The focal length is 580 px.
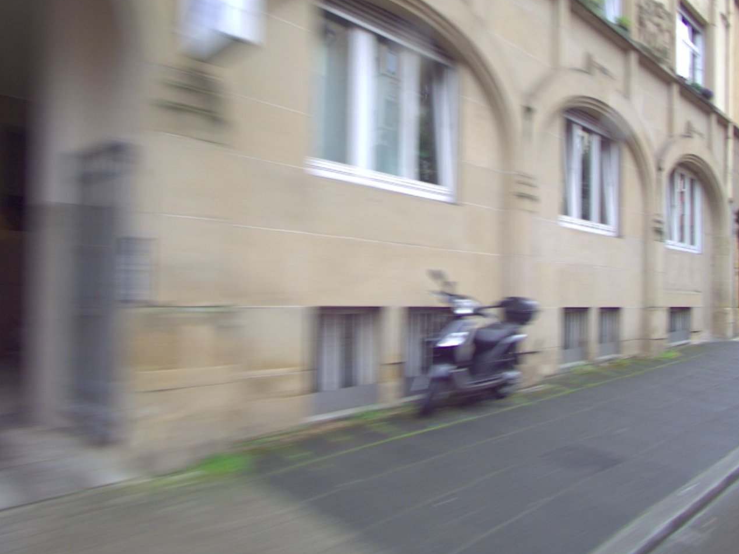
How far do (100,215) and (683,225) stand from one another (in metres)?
12.4

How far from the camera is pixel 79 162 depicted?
473 centimetres

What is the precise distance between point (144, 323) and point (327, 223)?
1.85 m

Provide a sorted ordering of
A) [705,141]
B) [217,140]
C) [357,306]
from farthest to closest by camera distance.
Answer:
[705,141]
[357,306]
[217,140]

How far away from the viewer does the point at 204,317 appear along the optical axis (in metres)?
4.16

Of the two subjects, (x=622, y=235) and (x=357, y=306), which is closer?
(x=357, y=306)

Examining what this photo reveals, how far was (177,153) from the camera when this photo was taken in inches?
160

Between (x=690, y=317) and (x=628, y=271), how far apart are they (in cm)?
202

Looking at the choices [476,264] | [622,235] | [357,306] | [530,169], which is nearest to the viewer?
[357,306]

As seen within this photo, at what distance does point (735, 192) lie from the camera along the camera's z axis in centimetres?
1383

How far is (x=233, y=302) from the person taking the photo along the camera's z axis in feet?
15.0

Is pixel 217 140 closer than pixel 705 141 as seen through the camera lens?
Yes

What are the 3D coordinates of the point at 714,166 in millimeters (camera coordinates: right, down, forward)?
(7511, -2310, 12421)

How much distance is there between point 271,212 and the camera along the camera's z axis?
481 cm

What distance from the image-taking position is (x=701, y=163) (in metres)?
12.2

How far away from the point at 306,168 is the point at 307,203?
0.96 ft

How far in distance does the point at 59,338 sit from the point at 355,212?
2.72 meters

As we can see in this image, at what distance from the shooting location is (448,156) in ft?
22.0

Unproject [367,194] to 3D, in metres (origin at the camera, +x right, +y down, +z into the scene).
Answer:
(-0.02, -0.76, 5.54)

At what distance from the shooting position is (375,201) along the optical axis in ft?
18.5

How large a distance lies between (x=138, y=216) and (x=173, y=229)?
0.30 metres

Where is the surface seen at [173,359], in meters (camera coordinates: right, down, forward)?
(-1.34, 0.55, 4.00)

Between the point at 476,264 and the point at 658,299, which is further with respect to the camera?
the point at 658,299
